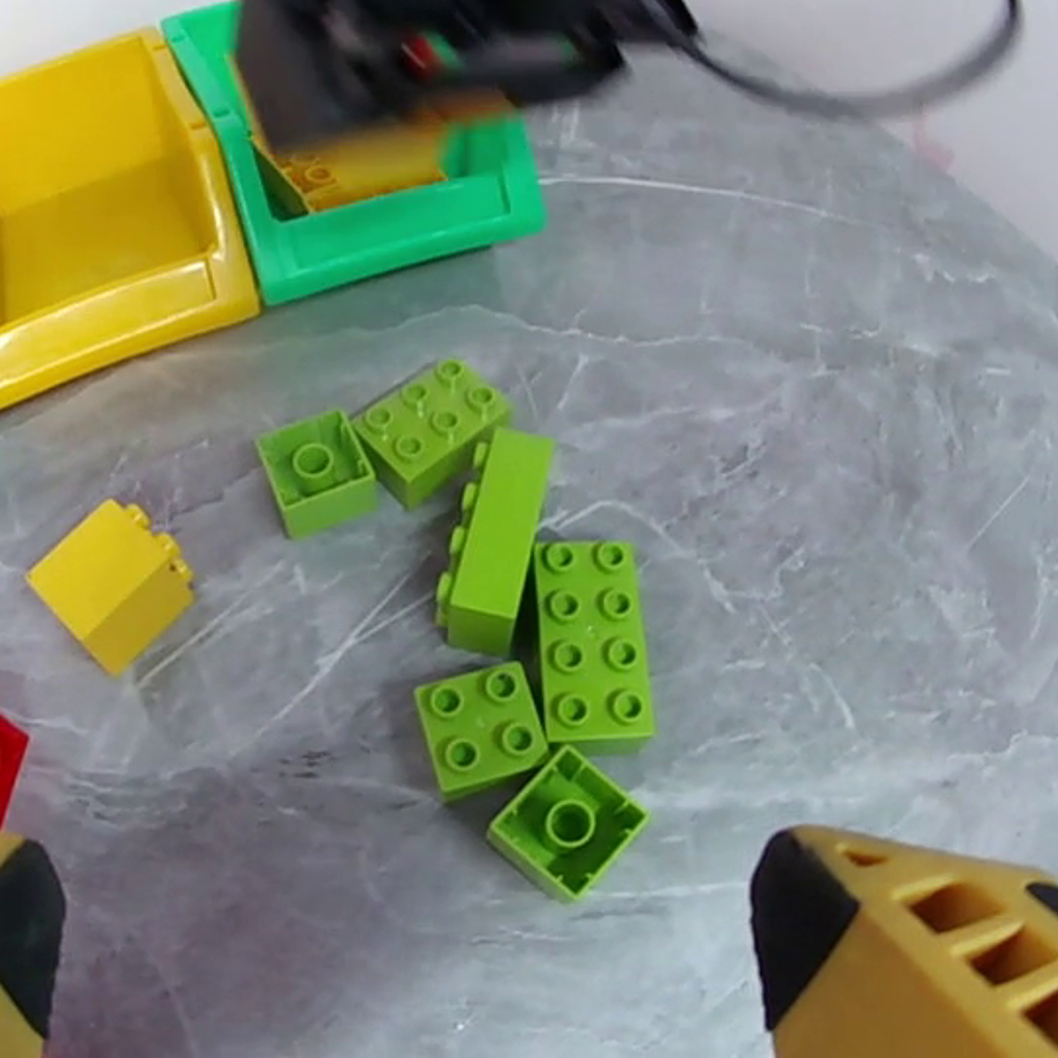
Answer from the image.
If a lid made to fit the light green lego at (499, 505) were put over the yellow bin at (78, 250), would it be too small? yes
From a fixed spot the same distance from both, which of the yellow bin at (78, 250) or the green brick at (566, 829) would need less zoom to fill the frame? the yellow bin
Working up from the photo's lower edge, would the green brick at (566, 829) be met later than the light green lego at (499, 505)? no
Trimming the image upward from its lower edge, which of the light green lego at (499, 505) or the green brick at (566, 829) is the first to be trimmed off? the green brick
